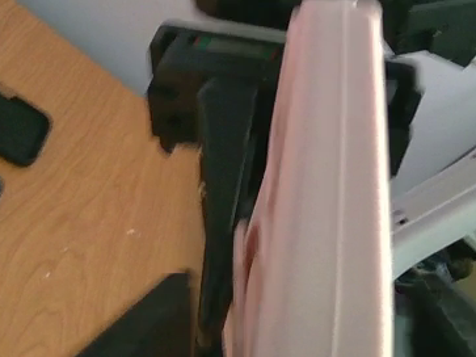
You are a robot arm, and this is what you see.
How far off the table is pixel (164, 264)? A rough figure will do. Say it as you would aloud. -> Zero centimetres.
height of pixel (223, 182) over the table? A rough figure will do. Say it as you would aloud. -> Twenty-seven centimetres.
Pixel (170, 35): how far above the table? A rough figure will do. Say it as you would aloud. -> Twenty-seven centimetres.
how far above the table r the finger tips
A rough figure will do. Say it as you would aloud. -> Thirty centimetres.
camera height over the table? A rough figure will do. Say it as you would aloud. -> Thirty-five centimetres.
